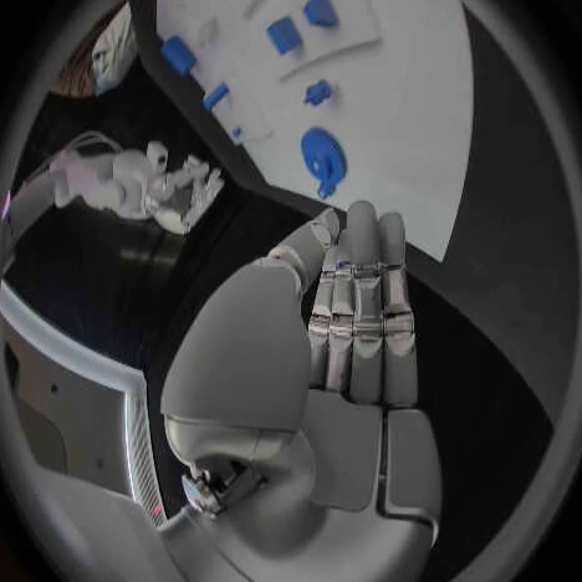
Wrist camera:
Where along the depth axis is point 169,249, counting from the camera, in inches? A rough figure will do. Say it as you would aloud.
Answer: Forty-four inches
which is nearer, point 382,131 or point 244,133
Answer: Point 382,131
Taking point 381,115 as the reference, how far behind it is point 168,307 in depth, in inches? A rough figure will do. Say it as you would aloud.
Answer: Forty-eight inches
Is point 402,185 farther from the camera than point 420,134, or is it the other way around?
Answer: Point 402,185
